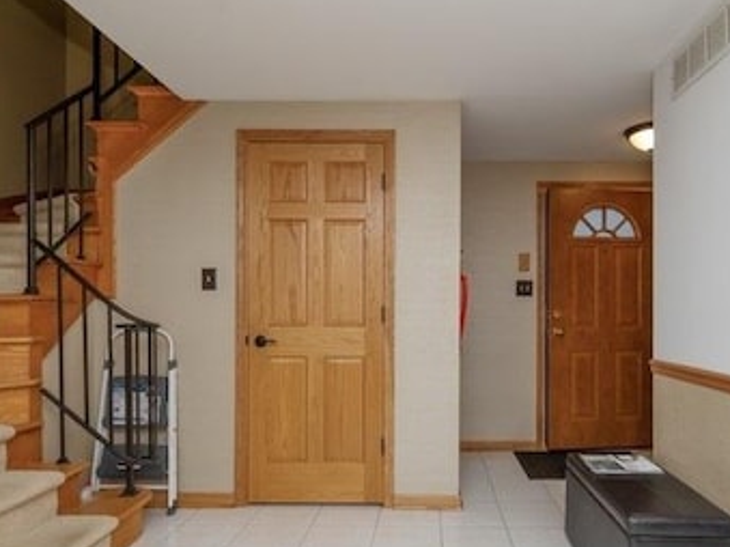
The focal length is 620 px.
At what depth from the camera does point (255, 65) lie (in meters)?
3.27

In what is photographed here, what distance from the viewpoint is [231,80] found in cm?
351

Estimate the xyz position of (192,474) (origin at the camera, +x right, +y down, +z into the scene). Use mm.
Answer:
(-1003, 1199, 3734)

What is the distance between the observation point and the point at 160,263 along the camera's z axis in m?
3.84

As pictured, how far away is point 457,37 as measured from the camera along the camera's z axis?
2.83 metres

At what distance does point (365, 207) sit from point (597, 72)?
1.47m

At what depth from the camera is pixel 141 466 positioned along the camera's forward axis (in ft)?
11.5

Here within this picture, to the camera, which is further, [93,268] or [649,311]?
[649,311]

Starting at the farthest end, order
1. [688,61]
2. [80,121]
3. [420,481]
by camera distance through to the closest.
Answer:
[80,121] > [420,481] > [688,61]

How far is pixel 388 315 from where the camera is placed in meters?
3.69

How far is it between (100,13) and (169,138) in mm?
1147

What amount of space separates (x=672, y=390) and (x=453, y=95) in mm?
2003

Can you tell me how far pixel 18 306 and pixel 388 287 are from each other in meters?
1.90

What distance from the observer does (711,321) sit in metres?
2.39

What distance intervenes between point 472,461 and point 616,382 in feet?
4.53

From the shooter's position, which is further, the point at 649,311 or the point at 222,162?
the point at 649,311

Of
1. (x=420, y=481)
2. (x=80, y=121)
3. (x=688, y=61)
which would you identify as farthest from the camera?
(x=80, y=121)

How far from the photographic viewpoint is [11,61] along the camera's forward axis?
4.72 m

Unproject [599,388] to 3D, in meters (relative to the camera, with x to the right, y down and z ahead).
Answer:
(1.94, 0.95, 4.91)

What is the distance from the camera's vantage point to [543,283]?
5.04 metres

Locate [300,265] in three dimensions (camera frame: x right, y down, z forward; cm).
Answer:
(-37, -3, 377)

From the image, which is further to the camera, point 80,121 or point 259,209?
point 80,121

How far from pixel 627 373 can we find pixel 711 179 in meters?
2.84
